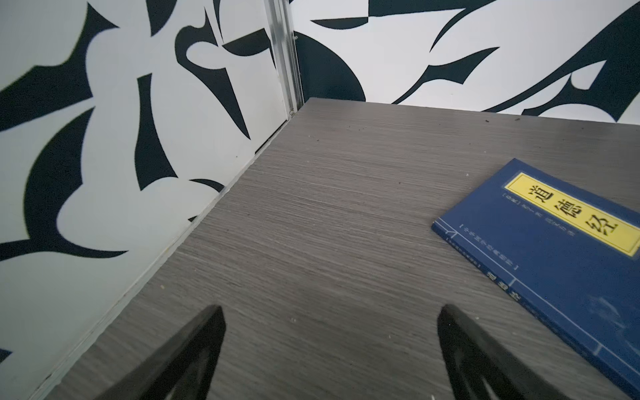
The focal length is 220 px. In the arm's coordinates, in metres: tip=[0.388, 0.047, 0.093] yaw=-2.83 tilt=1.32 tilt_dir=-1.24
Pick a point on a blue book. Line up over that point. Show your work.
Blue book: at (554, 249)
Spot straight below the gripper: (334, 373)
Gap right in the image ≈ 0.179 m
Gap up in the image ≈ 0.067 m
Image right, in the arm's axes = (cos(yaw), sin(yaw)) = (cos(-2.83), sin(-2.83)) = (-0.952, -0.307)
Image up, in the arm's axes = (-sin(yaw), cos(yaw)) = (0.307, -0.952)
Move = gap right × image right + gap up × image up = 0.179 × (-0.952, -0.307) + 0.067 × (0.307, -0.952) = (-0.150, -0.119) m
Target = tip + move = (0.388, 0.047) + (-0.150, -0.119) = (0.238, -0.072) m
Length of the move = √((-0.150)² + (-0.119)²) = 0.191 m
Lined up before moving (within 0.02 m)? 0.191 ≥ 0.02, so no
